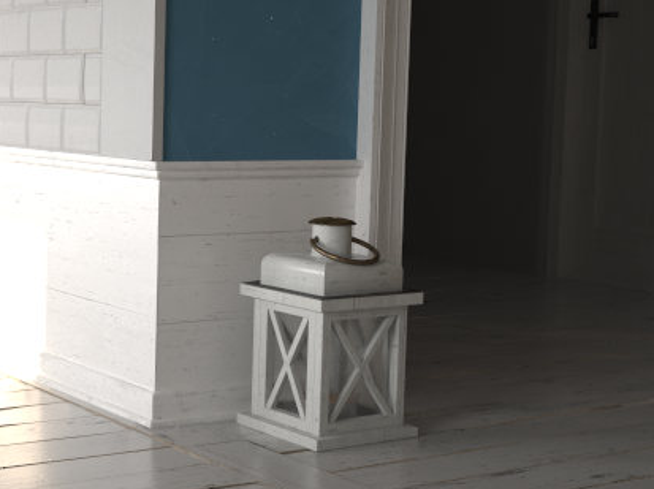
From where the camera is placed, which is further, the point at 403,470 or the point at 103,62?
the point at 103,62

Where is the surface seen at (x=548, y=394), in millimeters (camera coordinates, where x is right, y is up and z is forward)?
(556, -382, 3681)

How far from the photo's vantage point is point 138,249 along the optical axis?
315 centimetres

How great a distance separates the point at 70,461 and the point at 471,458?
835mm

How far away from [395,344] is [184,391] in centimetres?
48

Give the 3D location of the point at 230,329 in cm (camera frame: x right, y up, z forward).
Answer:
(-22, -20, 323)

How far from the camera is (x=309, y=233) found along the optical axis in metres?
3.35

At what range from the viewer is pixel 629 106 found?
19.3 ft

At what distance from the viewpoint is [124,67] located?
10.3ft

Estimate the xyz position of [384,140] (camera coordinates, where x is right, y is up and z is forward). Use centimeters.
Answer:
(13, 25, 342)

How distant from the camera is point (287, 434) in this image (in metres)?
3.04

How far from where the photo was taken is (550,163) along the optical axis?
6118mm

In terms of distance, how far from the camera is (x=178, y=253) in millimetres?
3121

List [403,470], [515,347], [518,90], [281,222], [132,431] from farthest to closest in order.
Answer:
[518,90] → [515,347] → [281,222] → [132,431] → [403,470]

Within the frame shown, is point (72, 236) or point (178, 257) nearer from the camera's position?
point (178, 257)

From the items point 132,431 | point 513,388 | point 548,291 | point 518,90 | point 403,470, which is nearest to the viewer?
point 403,470

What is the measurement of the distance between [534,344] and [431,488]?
175cm

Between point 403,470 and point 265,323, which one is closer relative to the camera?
point 403,470

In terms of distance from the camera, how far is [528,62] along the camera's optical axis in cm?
614

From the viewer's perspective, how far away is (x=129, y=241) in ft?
10.4

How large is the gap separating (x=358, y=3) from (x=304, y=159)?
397 millimetres

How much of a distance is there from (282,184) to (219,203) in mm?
181

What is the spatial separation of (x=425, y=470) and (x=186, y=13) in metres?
1.11
